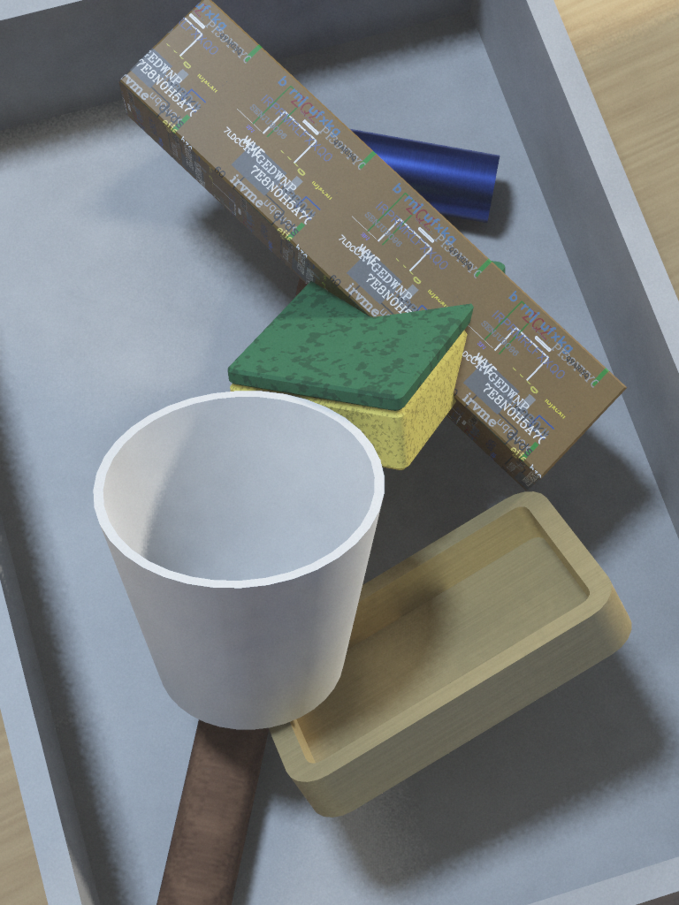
Q1. Compute the depth of the spot at (393, 100) in camera coordinates. In millimeters, please. Tell me briefly.
A1. Approximately 737 mm.

Q2. Compute the depth of the spot at (43, 623) in camera coordinates. In millimeters, please. Tell me briefly.
A2. Approximately 655 mm.

Q3. Compute the depth of the cup at pixel (242, 522) in camera coordinates. In millimeters, please. Tell me briefly.
A3. Approximately 609 mm.

Q4. Compute the depth of the box at pixel (362, 233) in camera coordinates. In millimeters, please. Tell me briefly.
A4. Approximately 620 mm.

Q5. Compute the depth of the tray at pixel (453, 650) in camera coordinates. In millimeters, please. Tell me briefly.
A5. Approximately 600 mm.

Q6. Compute the depth of the spot at (613, 511) in camera coordinates. In millimeters, please. Tell me briefly.
A6. Approximately 674 mm.

Q7. Could you tell me how far apart the box at pixel (362, 233) and the spot at (149, 58) really are in millimeters? Answer in a sentence.
A7. They're about 97 mm apart.

Q8. What depth would a depth sensor at the camera report for the spot at (183, 155) in millimeters? Tell me briefly.
A8. Estimated at 640 mm.

